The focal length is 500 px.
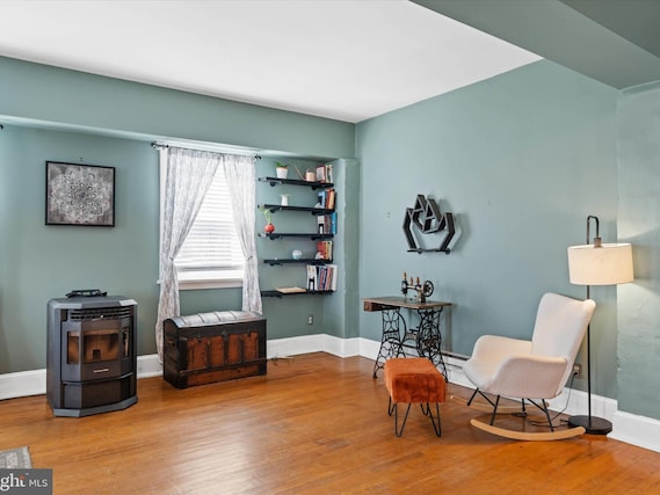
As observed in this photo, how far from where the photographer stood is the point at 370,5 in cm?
311

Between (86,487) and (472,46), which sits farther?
(472,46)

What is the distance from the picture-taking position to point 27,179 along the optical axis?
4.47 m

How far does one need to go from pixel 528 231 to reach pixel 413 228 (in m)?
1.37

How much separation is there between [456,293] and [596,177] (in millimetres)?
1652

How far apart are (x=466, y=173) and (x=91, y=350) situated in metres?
3.60

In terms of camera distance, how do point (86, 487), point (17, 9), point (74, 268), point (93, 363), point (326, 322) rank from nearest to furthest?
point (86, 487)
point (17, 9)
point (93, 363)
point (74, 268)
point (326, 322)

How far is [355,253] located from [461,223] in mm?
1632

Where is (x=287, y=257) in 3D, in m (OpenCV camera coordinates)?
(-0.52, 0.13, 6.06)

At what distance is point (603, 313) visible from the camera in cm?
360

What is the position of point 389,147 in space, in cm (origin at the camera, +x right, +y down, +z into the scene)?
(67, -112, 559)

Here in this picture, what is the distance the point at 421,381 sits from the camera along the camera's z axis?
10.9 feet

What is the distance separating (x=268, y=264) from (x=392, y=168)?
1.83 meters

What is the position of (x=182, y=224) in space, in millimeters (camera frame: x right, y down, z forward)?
(-1519, -239, 5180)

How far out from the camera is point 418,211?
5063mm

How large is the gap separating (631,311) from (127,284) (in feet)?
14.3

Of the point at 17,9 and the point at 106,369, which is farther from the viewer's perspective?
the point at 106,369

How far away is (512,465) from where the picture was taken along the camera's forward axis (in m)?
2.94

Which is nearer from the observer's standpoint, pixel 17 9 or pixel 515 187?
pixel 17 9

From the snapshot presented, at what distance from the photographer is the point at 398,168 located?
5458 millimetres

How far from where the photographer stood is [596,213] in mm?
3658

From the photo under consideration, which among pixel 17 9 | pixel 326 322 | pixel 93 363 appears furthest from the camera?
pixel 326 322

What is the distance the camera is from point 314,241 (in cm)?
628
